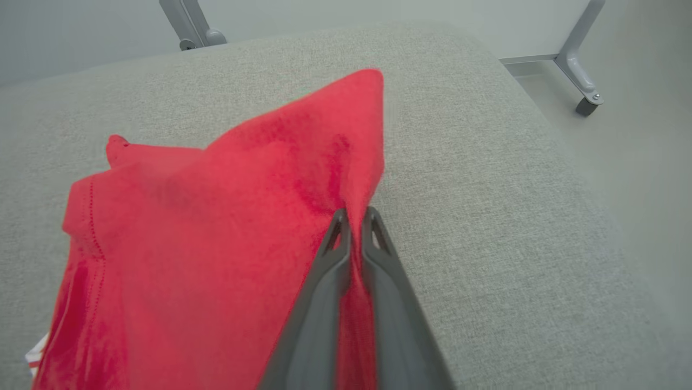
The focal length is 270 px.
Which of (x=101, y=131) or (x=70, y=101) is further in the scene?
(x=70, y=101)

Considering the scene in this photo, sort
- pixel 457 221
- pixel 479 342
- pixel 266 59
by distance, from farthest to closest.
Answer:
pixel 266 59
pixel 457 221
pixel 479 342

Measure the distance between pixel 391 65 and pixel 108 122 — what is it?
0.292 m

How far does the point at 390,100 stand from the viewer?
10.16 inches

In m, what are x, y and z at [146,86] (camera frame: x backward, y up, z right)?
(-0.284, 0.117, -0.216)

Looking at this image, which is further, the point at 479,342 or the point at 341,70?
the point at 341,70

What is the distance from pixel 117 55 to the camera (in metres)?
0.587

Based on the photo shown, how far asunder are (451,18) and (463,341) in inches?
29.53

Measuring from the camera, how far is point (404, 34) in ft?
1.117

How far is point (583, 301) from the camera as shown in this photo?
16.3 cm

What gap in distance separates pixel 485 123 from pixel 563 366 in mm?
192

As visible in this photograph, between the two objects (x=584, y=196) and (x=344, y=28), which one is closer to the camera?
(x=584, y=196)

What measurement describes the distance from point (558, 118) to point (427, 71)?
0.712m

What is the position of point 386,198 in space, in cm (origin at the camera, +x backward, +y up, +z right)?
(-20.2, -0.4, 3.1)

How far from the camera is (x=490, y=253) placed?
180mm

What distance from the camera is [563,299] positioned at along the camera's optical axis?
164 millimetres

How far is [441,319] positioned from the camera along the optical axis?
16.1 centimetres

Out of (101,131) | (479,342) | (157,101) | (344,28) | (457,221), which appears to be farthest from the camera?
(344,28)

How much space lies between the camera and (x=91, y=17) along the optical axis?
1.696 feet

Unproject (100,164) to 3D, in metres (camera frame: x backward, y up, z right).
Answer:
(-0.221, 0.025, -0.209)

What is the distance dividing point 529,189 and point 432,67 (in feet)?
0.548

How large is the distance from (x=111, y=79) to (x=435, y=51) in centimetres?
38.1

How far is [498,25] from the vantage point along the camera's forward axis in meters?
0.693
